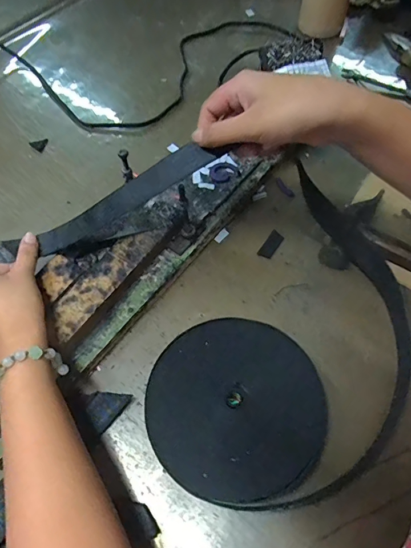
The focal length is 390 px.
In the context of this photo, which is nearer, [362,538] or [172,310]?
[362,538]

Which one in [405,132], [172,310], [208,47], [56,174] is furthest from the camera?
[208,47]

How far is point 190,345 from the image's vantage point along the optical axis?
0.366 meters

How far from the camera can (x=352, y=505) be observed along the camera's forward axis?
32.6 centimetres

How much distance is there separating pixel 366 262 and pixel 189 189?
0.725 feet

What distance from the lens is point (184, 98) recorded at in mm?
599

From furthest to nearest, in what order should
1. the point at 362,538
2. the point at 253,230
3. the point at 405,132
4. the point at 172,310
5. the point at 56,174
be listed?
the point at 56,174 > the point at 253,230 > the point at 172,310 > the point at 362,538 > the point at 405,132

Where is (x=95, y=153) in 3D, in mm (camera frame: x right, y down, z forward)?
(-154, -168, 545)

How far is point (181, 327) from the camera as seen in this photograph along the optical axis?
408 mm

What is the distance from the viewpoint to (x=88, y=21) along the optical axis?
2.381 ft

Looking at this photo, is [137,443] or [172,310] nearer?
[137,443]

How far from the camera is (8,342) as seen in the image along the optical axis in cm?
29.8

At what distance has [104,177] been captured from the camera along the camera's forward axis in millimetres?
521

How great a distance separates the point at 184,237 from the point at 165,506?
25.9cm

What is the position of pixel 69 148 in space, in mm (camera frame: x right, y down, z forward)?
(-193, -177, 552)

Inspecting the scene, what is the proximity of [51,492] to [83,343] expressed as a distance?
153mm

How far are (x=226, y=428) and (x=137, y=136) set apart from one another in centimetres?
41.9

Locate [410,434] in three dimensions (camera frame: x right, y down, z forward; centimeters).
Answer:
(18.3, 14.3, 34.9)

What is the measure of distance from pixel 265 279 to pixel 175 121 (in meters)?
0.291

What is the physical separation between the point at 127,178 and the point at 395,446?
0.366m

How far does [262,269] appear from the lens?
0.444 metres

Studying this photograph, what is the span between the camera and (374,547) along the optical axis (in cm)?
31.0

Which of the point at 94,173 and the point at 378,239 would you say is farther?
the point at 94,173
